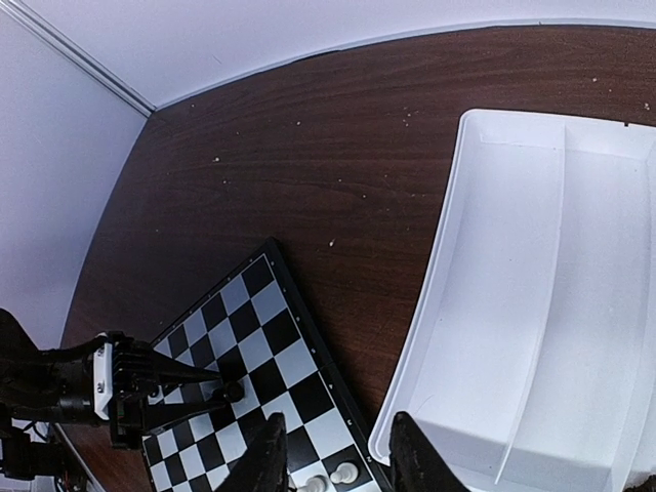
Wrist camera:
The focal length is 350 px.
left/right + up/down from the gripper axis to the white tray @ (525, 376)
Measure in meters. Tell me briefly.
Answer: You'd move 0.128m right and 0.076m down.
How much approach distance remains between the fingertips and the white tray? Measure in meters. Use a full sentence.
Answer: Measured along the approach axis, the fingertips are short of the white tray by 0.084m.
